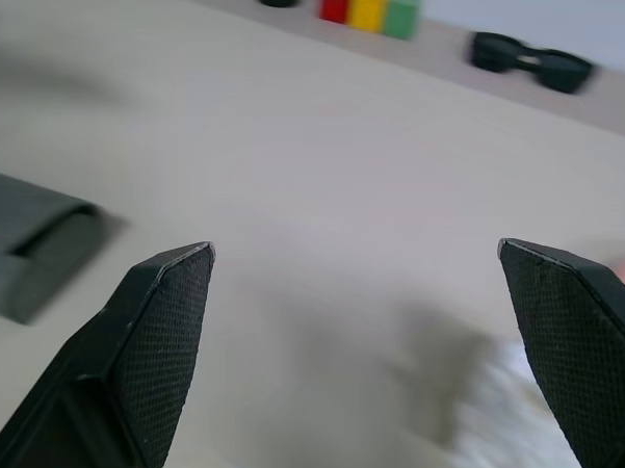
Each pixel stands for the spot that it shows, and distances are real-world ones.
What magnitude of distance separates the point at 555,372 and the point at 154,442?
73 mm

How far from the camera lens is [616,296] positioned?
0.220 feet

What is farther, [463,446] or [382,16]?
[382,16]

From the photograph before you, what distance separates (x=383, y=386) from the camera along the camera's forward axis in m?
0.182

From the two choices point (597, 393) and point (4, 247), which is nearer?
point (597, 393)

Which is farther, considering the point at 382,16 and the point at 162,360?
the point at 382,16

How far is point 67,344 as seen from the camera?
0.203 feet

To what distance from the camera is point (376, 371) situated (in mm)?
186

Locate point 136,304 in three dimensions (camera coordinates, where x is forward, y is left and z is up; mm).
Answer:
(66, 28, -11)

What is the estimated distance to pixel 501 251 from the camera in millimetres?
100

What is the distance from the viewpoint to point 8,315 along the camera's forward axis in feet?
0.610

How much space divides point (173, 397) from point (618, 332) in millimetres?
74

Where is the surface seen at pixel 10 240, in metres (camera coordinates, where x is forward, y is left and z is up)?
(0.183, 0.135, -0.003)

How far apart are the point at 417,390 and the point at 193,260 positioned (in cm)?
13.5

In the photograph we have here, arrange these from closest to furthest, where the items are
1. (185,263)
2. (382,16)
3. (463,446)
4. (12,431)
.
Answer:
(12,431) < (185,263) < (463,446) < (382,16)

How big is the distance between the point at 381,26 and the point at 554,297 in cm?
55.1

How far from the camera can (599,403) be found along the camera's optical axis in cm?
6.5

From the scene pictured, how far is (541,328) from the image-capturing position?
8.2cm

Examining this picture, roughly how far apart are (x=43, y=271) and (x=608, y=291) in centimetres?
21.5

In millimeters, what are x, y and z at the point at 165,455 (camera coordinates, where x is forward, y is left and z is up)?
(71, 26, -39)

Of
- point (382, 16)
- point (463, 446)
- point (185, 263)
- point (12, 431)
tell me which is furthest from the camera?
point (382, 16)

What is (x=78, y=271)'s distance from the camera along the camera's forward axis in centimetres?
21.0

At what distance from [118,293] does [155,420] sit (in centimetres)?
2.2
